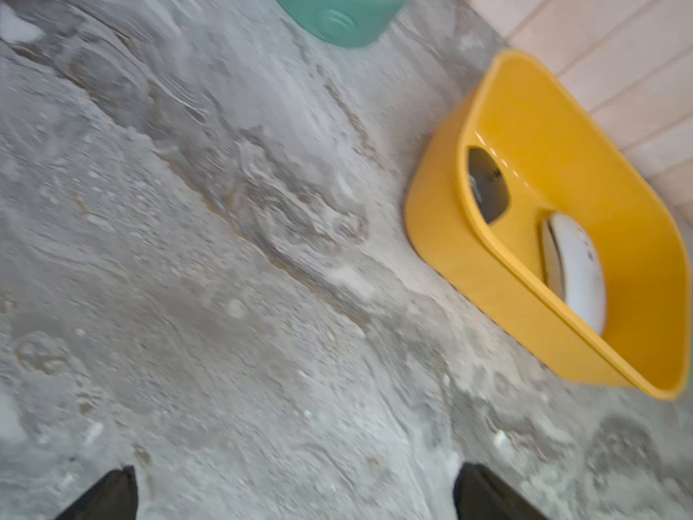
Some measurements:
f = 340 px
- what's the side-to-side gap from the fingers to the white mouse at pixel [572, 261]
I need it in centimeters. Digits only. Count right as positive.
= +22.3
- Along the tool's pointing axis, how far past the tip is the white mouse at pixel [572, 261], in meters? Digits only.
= 0.190
